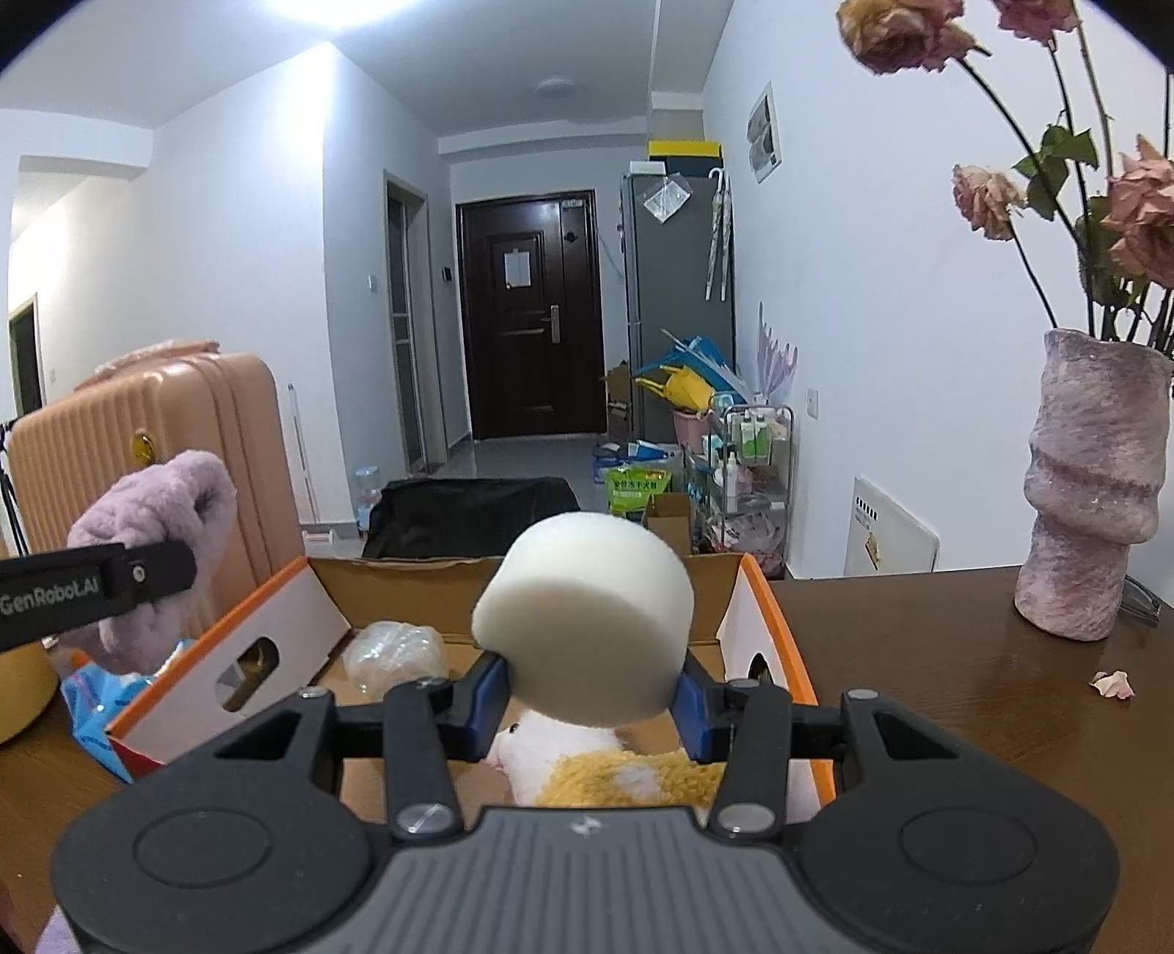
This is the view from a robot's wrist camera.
[request] How far is the cardboard box at [742, 624] from me, looking through this camera (centimetres)?
[reply] around 32.3 cm
[request] Tell me how wide the white foam block at [588, 610] is. Report lengths in centimetres.
[reply] around 4.8 cm
[request] Based on this photo, what's the distance between the plush toy at [588, 771] and the white foam block at [588, 610] (centimetres)?
[reply] around 11.2 cm
[request] When you look at this picture and think about how far things are from the camera, which would you say is nearer, the white foam block at [588, 610] or the worktop at [954, 698]?
[reply] the white foam block
